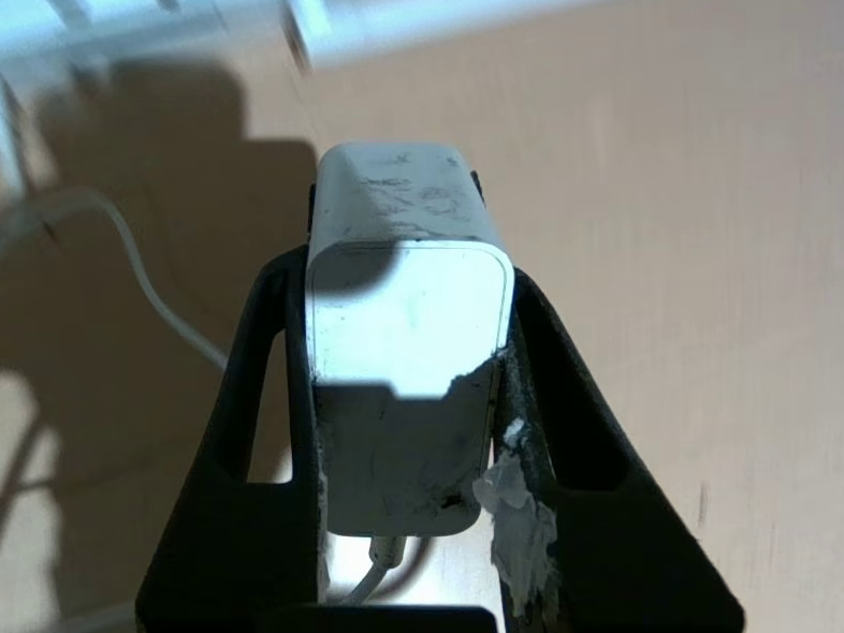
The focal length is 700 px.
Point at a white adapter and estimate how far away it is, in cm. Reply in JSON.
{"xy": [407, 268], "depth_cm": 10.1}
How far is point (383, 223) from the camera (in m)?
0.104
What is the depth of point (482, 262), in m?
0.101
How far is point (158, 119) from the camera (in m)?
0.272
